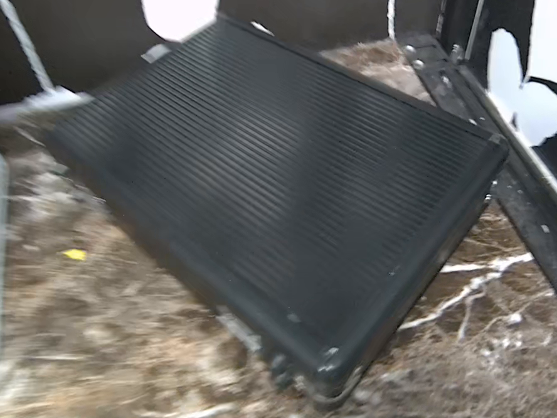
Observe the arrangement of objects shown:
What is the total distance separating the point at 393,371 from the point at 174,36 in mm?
393

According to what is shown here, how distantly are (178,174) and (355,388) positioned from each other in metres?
0.175

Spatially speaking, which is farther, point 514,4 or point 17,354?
point 514,4

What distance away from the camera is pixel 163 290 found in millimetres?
315

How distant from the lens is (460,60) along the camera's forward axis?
0.497m

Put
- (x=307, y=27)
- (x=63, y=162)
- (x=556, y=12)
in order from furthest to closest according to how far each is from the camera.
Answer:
(x=307, y=27), (x=556, y=12), (x=63, y=162)

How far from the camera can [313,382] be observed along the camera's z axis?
208 mm

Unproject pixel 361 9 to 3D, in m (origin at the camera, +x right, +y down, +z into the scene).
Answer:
(0.095, -0.205, 0.482)

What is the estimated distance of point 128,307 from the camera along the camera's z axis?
0.310 m

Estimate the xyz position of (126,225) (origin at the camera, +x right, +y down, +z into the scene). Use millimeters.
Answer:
(-104, 12, 300)

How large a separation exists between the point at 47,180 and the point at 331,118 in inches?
10.59

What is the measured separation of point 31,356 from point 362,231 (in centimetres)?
23.8

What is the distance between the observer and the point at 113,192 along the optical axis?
0.966ft

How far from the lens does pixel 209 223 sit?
266mm

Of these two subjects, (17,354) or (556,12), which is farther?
(556,12)

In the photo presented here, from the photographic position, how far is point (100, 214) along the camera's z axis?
37.0cm

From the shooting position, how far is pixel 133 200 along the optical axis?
0.287m

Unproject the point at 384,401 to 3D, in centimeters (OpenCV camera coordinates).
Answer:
(6.5, 11.0, 24.3)

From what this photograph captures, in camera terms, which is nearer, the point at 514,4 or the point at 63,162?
the point at 63,162

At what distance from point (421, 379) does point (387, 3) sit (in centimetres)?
39.0

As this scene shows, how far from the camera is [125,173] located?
0.302 metres

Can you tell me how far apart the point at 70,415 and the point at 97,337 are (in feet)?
0.160

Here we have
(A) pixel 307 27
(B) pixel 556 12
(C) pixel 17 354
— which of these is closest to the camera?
(C) pixel 17 354
